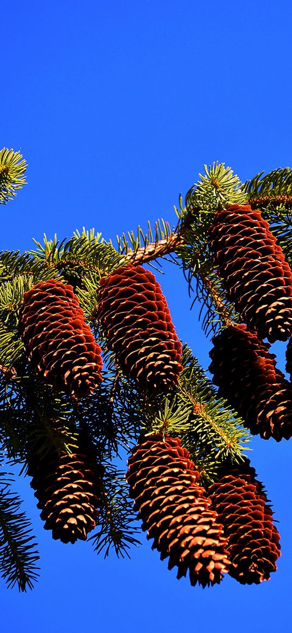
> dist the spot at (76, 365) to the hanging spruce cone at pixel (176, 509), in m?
roughly 0.127 m
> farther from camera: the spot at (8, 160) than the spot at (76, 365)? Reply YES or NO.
YES
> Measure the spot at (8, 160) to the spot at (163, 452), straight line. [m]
roughly 0.310 m
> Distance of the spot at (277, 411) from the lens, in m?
roughly 0.817 m
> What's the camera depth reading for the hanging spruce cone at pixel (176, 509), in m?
roughly 0.746 m
